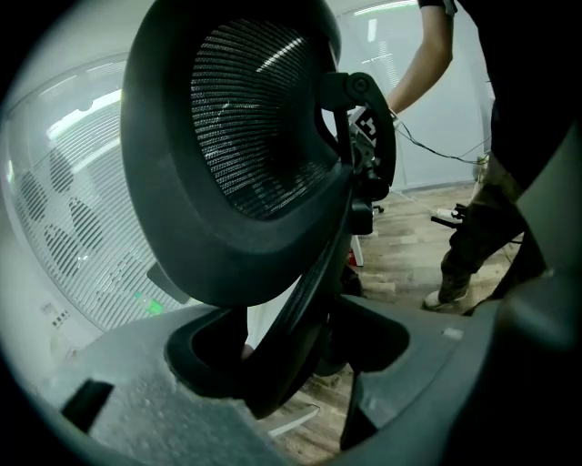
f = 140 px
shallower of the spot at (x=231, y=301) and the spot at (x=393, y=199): the spot at (x=231, y=301)
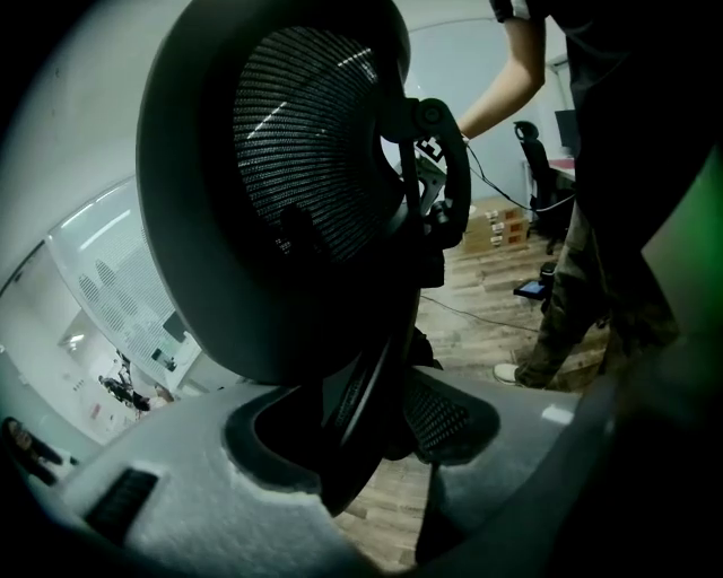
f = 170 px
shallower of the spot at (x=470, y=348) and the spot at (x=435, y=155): the spot at (x=435, y=155)
